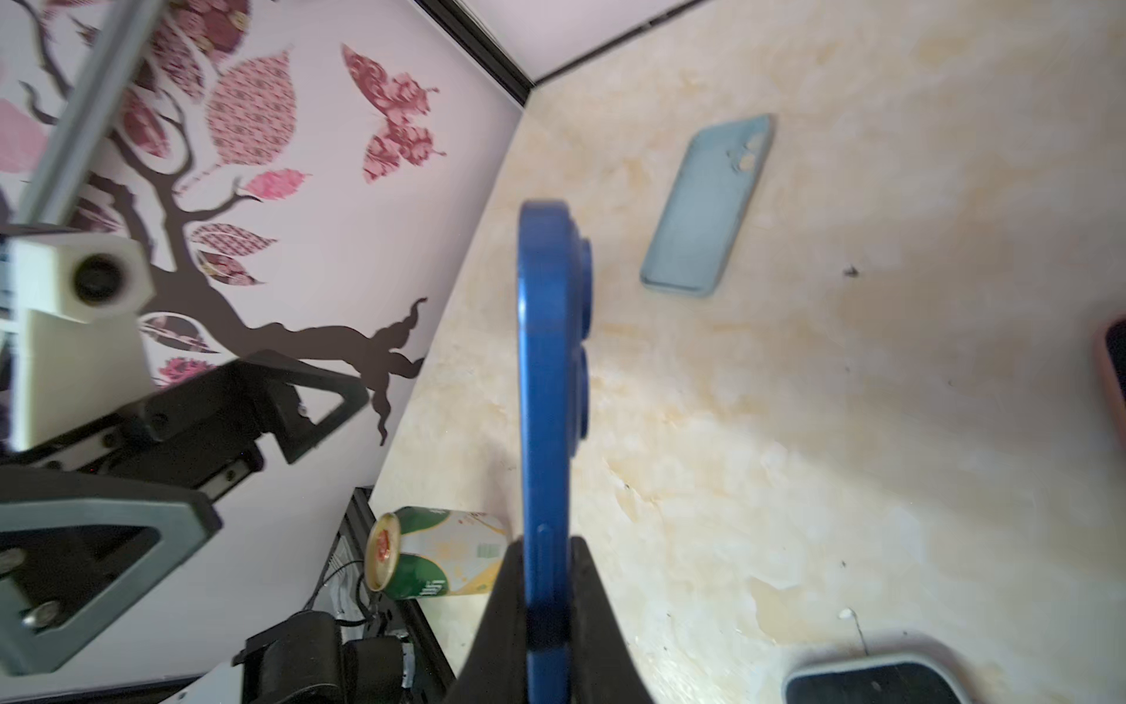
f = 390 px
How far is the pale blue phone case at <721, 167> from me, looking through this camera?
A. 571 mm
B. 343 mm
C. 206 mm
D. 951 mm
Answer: B.
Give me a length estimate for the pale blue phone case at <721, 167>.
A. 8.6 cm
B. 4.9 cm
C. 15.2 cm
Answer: C.
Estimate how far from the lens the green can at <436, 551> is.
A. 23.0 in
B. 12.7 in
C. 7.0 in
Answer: B.
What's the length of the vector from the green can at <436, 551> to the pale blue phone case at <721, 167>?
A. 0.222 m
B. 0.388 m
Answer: B.
